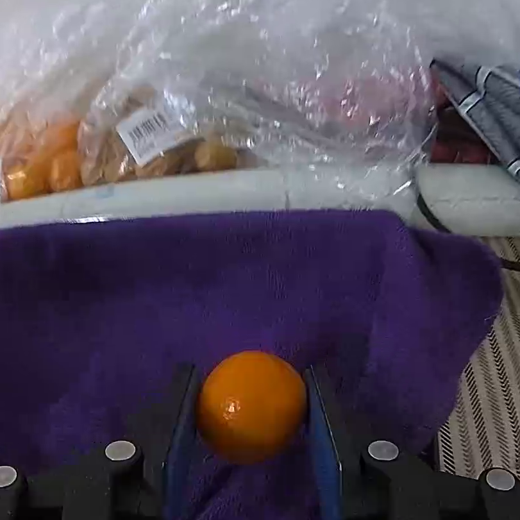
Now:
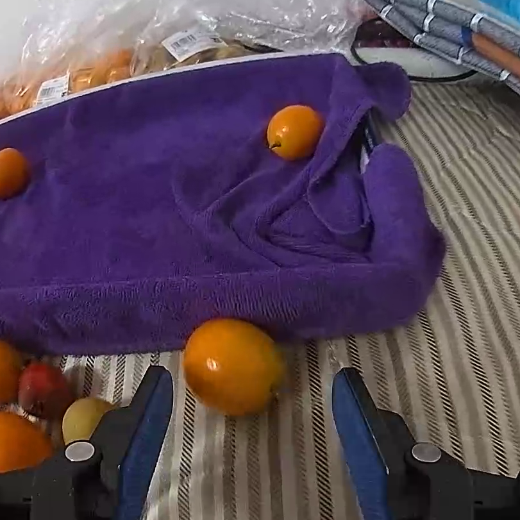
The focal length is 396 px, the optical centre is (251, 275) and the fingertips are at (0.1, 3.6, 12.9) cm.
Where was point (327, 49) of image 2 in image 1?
[376, 189]
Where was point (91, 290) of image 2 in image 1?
out of view
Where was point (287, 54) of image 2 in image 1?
[309, 191]
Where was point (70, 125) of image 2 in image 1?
out of view
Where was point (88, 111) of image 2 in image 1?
[9, 263]
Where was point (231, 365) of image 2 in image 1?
out of view
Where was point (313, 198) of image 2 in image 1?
out of view
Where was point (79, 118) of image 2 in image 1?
out of view
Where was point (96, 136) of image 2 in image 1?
[22, 307]
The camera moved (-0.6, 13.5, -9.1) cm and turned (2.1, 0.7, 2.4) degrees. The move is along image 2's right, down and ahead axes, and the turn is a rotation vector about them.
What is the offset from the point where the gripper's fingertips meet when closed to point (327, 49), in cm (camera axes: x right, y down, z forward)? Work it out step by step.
Match in image 1: (376, 189)
Lens distortion: too large to triangulate
Depth ≈ 25.5 cm
Right of the camera ≈ 5.6 cm
Down from the camera ≈ -16.7 cm
From the fingertips = (right, down, depth) − fingertips = (5.6, -16.7, 25.5) − (0.1, 3.6, 12.9) = (5.5, -20.3, 12.6) cm
Would the fingertips close on that exact spot? no
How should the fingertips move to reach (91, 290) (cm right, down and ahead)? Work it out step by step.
Match in image 1: out of view, so can't triangulate
Depth ≈ 13.6 cm
Right of the camera ≈ -5.8 cm
Down from the camera ≈ 0.6 cm
From the fingertips = (right, down, depth) − fingertips = (-5.8, 0.6, 13.6) − (0.1, 3.6, 12.9) = (-5.9, -3.0, 0.7) cm
Would the fingertips close on that exact spot? no
